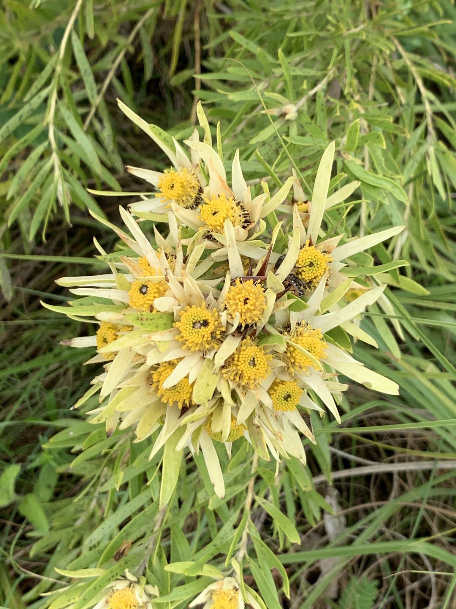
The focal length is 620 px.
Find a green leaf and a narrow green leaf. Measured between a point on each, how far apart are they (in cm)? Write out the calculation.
Green leaf: at (170, 467), depth ≈ 19.9 cm
Narrow green leaf: at (280, 520), depth ≈ 24.2 cm
Offset across the image ≈ 5.0 cm
Depth offset = 24.2 − 19.9 = 4.3 cm
Straight-line distance = √(offset across the image² + depth offset²) = √(5.0² + 4.3²) = 6.6 cm
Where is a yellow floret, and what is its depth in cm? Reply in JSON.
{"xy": [247, 364], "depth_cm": 18.7}
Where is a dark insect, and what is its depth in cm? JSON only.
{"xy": [291, 281], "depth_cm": 20.2}
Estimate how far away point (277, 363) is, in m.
0.193
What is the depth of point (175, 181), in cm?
21.5
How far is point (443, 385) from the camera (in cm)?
33.6
